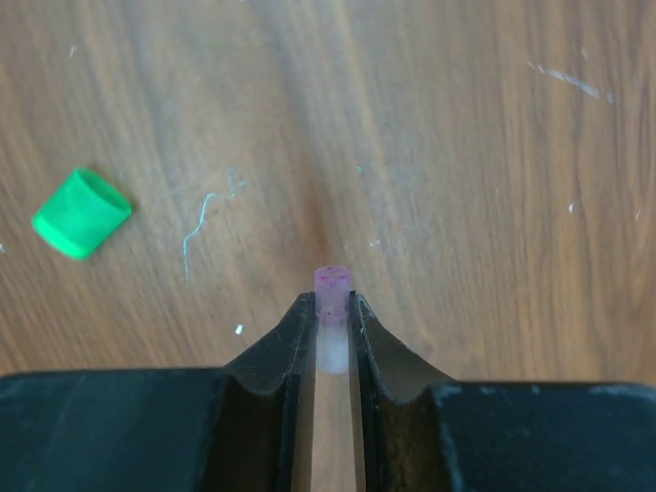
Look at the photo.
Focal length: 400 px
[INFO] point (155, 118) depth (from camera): 168 mm
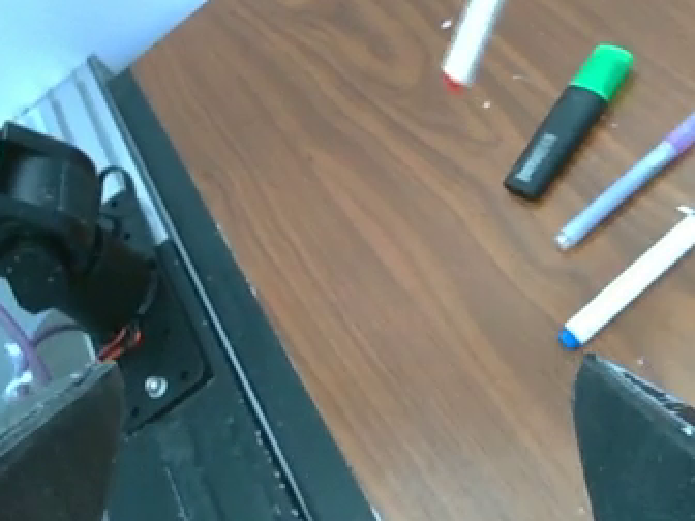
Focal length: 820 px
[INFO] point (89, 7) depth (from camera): 733 mm
